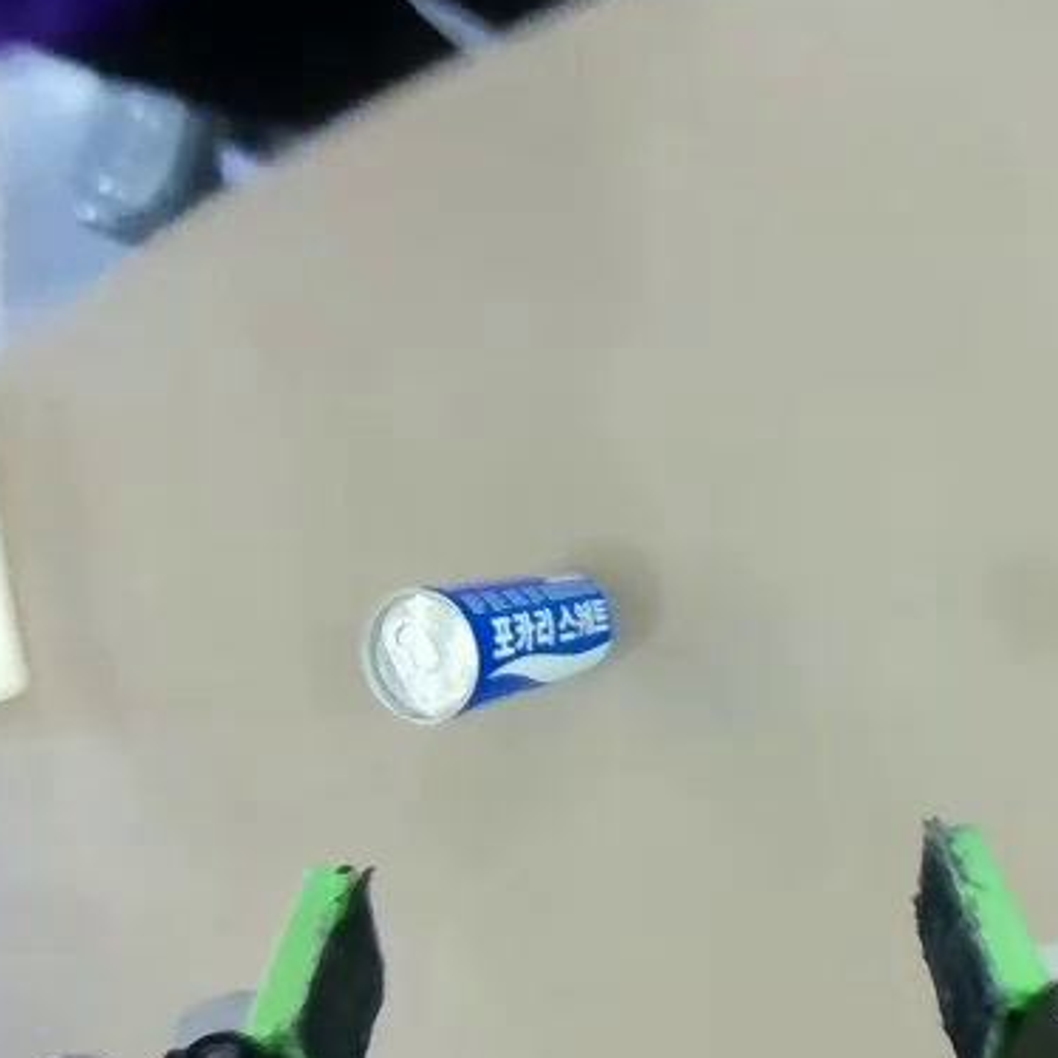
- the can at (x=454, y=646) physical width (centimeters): 4.5
